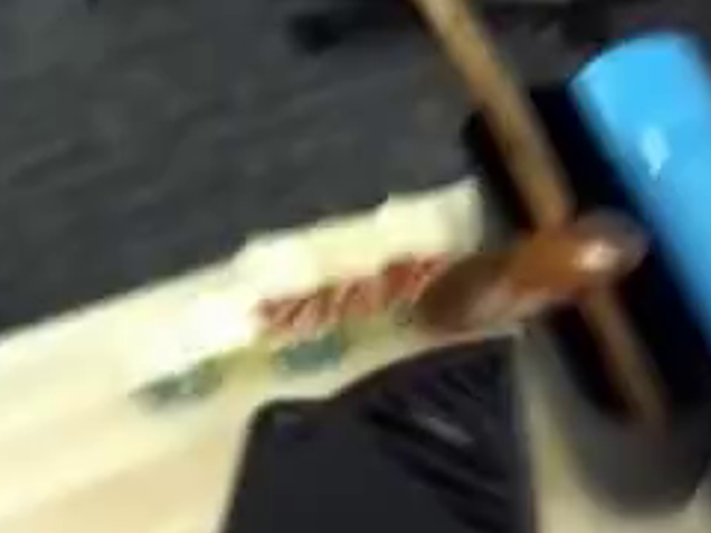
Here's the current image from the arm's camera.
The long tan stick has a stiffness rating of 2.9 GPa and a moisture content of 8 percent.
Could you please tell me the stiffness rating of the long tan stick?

2.9 GPa

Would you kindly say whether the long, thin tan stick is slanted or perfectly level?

The stick is slanted.

What's the depth to the spot located at (617, 436)?

34.6 centimeters.

Tell me how far into the scene the point at (552, 262) sits, measured from the camera.

31.4 centimeters.

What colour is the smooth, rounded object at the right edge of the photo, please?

It is bright blue.

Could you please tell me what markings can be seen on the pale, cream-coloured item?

Blurry red and green markings

